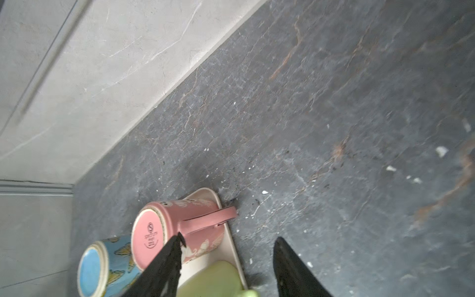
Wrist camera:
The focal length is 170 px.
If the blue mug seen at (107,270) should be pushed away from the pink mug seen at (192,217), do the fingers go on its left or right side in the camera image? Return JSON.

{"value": "right"}

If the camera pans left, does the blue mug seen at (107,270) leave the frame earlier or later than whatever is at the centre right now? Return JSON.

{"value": "later"}

